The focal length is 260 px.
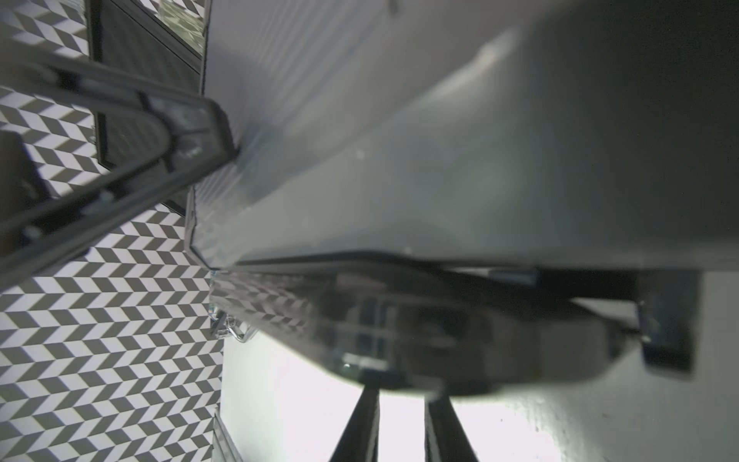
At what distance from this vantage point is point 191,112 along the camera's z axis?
0.214 ft

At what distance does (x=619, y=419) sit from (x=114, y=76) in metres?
0.172

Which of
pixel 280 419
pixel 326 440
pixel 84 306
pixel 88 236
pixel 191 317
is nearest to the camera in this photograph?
pixel 88 236

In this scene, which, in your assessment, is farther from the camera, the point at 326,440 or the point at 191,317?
the point at 191,317

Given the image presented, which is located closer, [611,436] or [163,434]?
[611,436]

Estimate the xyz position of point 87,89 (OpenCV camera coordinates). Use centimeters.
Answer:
(-6.9, -3.3, 6.2)

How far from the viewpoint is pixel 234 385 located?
1.408ft

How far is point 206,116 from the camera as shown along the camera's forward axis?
6.5 centimetres

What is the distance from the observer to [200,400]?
1.901ft

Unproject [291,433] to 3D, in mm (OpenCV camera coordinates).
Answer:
(-88, 199, 278)

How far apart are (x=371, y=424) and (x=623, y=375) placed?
8.5 cm

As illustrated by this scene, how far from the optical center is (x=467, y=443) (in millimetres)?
62

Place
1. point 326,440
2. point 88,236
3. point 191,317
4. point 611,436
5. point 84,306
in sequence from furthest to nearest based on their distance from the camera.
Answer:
1. point 191,317
2. point 84,306
3. point 326,440
4. point 611,436
5. point 88,236

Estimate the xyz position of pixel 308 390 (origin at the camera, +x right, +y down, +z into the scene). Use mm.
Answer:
(-66, 146, 261)

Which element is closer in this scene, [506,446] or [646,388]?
[646,388]

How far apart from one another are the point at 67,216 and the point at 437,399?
0.345 feet

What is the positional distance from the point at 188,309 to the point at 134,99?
65.5cm

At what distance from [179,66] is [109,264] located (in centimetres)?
39.6

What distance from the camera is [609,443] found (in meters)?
0.087

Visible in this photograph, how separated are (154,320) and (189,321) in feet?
0.205

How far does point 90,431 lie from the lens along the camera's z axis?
18.35 inches

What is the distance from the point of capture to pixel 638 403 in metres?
0.083

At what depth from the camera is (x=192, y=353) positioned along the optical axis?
0.577 m
